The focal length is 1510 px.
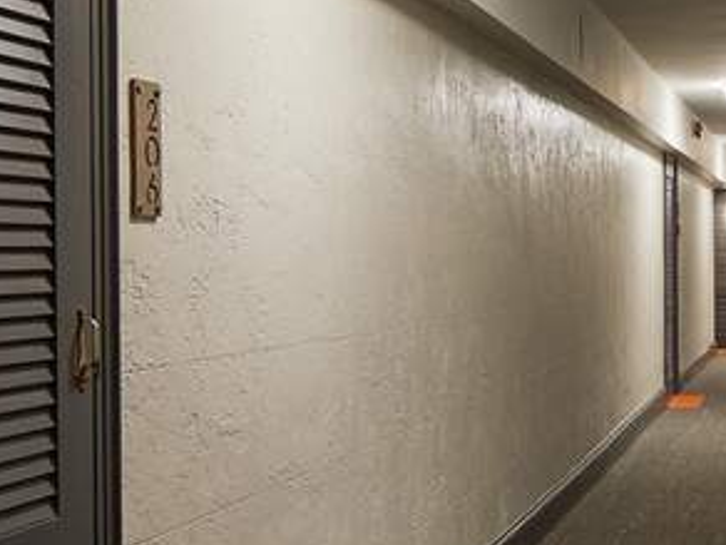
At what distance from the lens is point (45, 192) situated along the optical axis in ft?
7.58

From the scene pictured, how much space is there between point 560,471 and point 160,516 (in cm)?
453

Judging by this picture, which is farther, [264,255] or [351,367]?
[351,367]

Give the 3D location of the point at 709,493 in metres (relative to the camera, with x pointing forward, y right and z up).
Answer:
(7.59, 1.72, -1.10)

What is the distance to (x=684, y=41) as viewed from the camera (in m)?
8.73

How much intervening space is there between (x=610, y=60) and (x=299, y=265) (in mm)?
4893

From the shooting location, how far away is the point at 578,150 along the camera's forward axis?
7788 mm

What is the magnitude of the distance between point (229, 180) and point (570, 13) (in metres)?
3.95

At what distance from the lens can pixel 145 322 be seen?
8.70 feet

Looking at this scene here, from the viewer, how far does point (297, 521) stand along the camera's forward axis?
3442 mm

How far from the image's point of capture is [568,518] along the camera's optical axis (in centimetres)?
689

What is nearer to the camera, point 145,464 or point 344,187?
point 145,464

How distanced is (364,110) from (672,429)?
6.93 meters

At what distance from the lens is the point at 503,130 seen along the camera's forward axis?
5.83m

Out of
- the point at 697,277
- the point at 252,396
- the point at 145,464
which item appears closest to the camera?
the point at 145,464

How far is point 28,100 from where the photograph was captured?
89.3 inches

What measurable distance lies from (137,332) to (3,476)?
50 centimetres

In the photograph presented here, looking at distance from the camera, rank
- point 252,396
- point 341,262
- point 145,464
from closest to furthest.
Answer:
1. point 145,464
2. point 252,396
3. point 341,262

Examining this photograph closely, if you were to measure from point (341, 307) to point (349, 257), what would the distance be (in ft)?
0.45

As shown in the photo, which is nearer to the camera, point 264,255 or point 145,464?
point 145,464

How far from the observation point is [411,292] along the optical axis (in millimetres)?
4430

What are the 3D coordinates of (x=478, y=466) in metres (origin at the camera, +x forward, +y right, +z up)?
(5.31, 0.40, -0.68)

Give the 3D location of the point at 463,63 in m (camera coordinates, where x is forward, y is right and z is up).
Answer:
(5.16, 0.34, 0.70)
